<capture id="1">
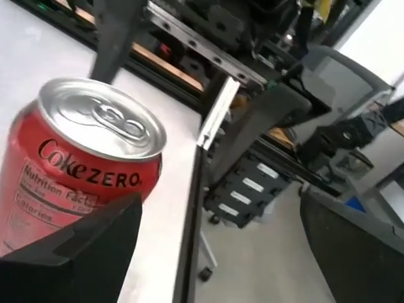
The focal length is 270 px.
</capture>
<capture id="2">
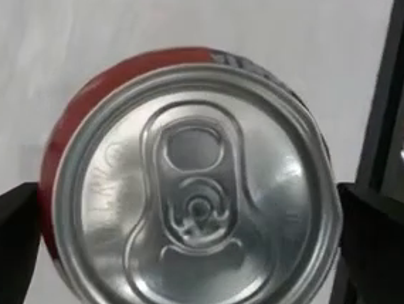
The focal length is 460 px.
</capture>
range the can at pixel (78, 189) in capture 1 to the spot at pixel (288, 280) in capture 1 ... 176 cm
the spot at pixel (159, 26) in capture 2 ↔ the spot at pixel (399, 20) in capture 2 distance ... 11 cm
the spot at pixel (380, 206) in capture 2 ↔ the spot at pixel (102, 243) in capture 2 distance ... 5 cm
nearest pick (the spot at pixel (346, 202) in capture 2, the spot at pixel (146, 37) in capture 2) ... The spot at pixel (346, 202) in capture 2
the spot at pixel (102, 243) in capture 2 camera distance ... 8 cm
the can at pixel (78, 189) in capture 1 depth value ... 9 cm
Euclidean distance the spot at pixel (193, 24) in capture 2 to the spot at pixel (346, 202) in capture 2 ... 13 cm
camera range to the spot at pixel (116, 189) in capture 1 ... 10 cm
